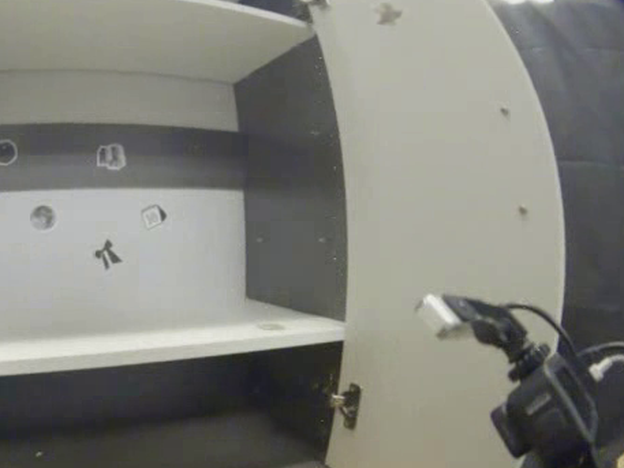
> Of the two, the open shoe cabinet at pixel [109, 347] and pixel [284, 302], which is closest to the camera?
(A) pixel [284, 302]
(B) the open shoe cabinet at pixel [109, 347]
(B) the open shoe cabinet at pixel [109, 347]
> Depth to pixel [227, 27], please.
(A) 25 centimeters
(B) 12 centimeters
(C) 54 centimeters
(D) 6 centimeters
(C) 54 centimeters
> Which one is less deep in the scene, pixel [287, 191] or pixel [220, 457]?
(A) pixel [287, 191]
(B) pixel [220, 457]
(B) pixel [220, 457]
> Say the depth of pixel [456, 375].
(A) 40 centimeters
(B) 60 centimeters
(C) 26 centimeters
(A) 40 centimeters
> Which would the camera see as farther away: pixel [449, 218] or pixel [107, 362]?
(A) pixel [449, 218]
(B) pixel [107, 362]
(A) pixel [449, 218]
